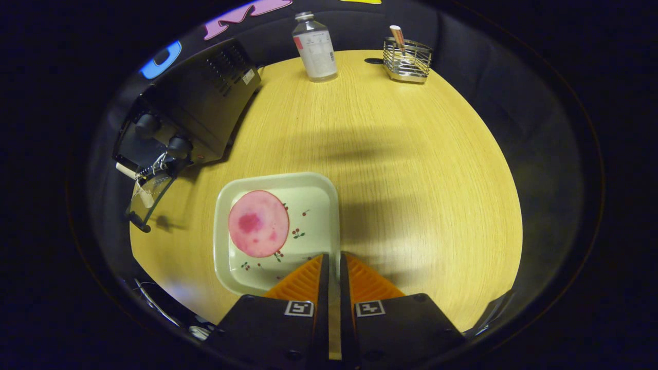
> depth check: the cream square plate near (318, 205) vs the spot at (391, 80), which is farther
The spot at (391, 80)
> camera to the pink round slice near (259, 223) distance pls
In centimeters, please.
~16.8 centimeters
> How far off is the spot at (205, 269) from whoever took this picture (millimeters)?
~167 millimeters
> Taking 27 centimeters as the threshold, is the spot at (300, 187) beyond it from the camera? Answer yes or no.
No
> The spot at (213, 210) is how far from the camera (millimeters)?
~194 millimeters
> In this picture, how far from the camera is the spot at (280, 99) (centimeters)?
~24.8 centimeters
